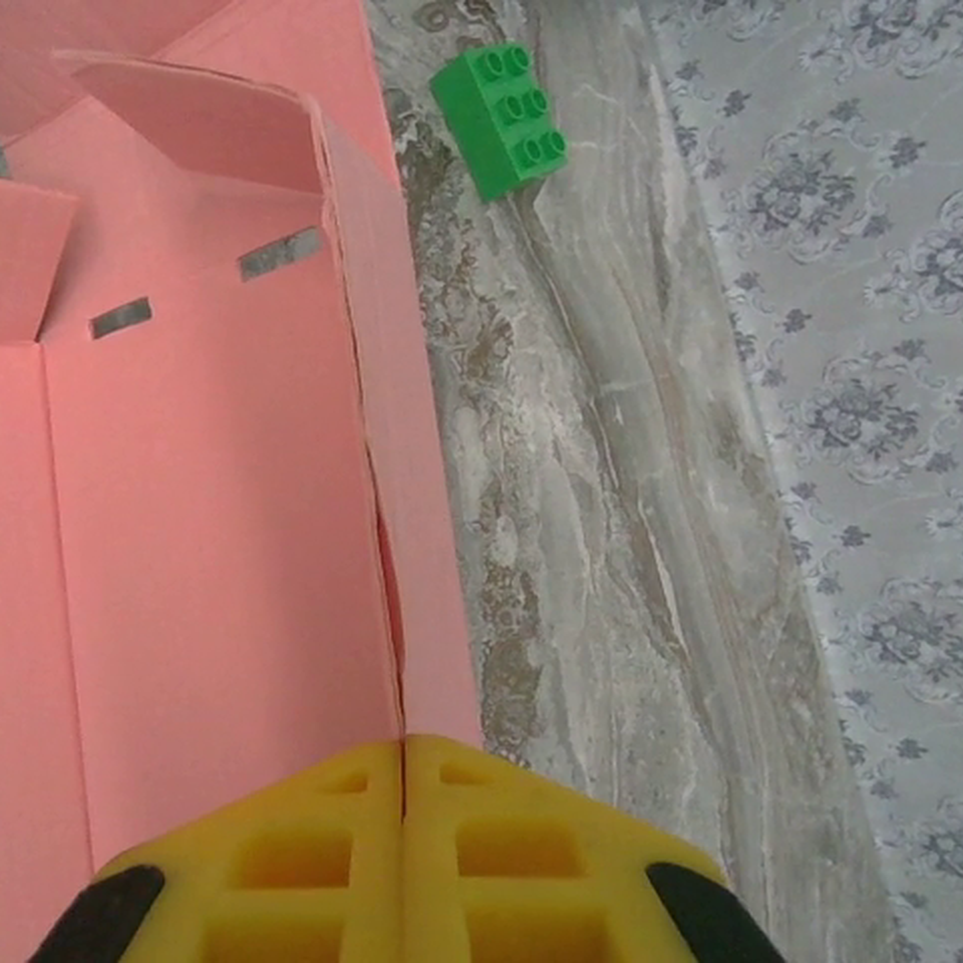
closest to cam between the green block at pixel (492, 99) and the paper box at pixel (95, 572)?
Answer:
paper box
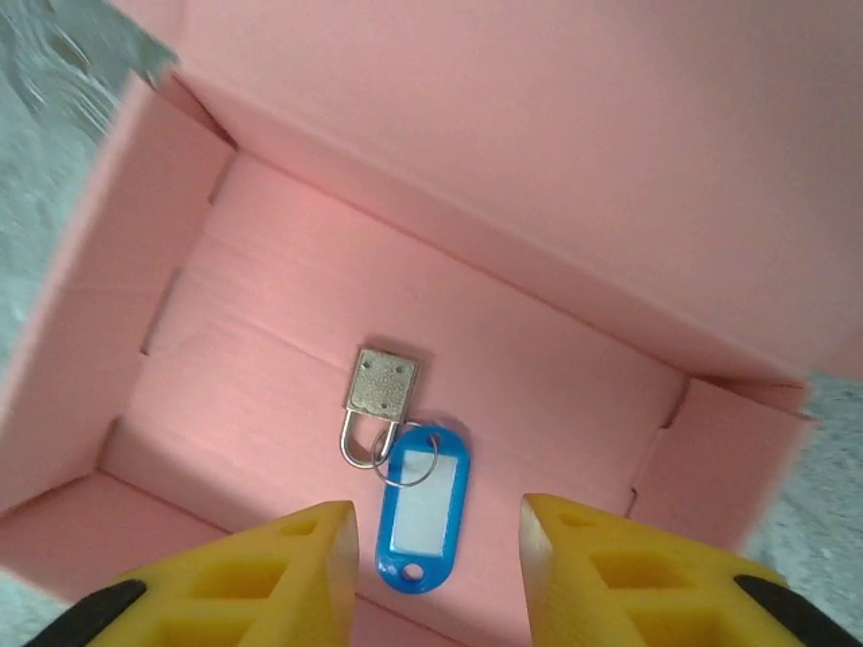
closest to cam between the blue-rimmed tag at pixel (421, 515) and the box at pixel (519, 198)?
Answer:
box
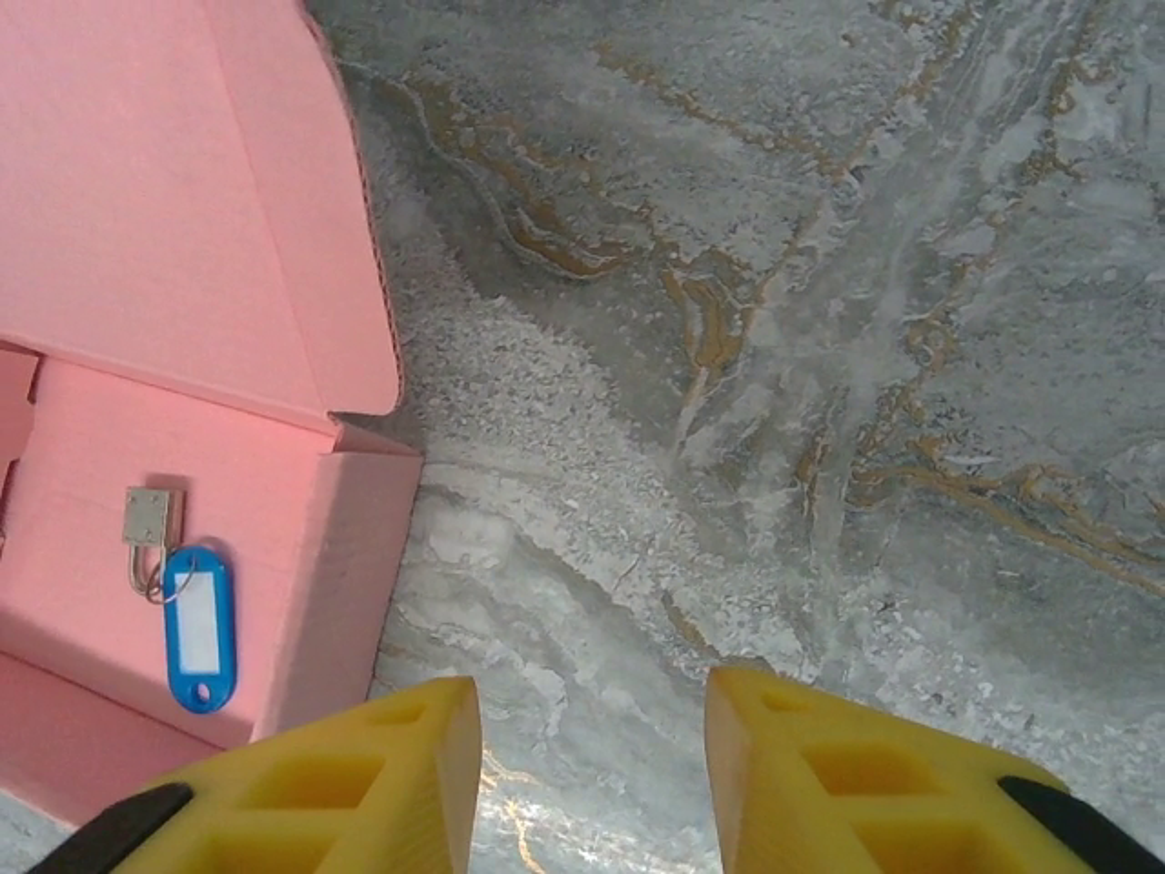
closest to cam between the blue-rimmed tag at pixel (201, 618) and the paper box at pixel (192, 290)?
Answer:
paper box
